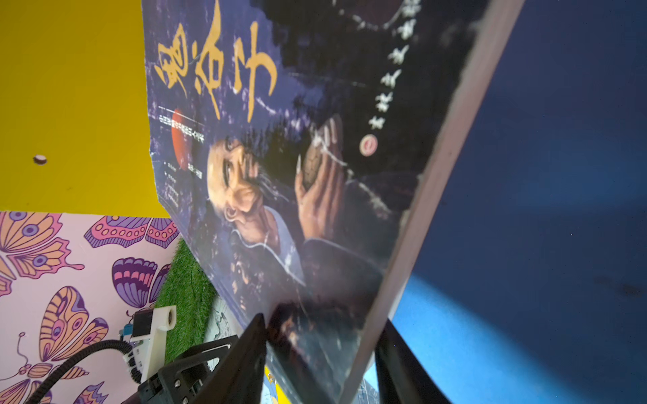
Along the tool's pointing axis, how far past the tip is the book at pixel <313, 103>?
0.011 metres
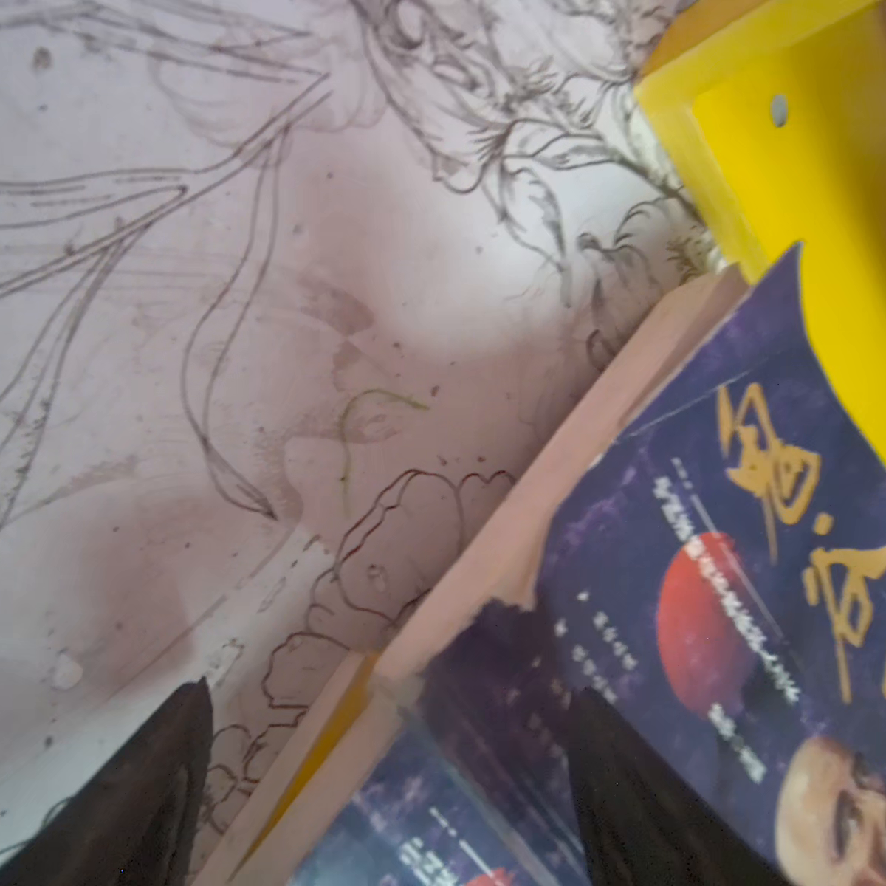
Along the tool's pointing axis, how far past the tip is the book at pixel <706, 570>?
0.029 metres
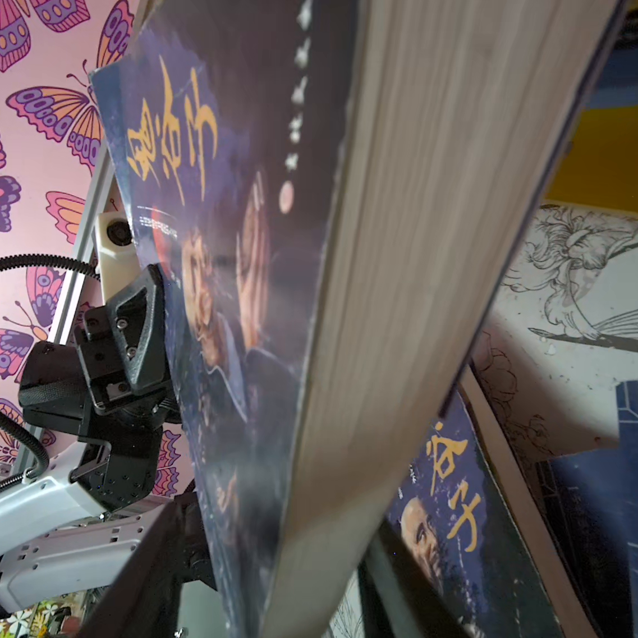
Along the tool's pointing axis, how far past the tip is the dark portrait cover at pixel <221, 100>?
0.024 metres
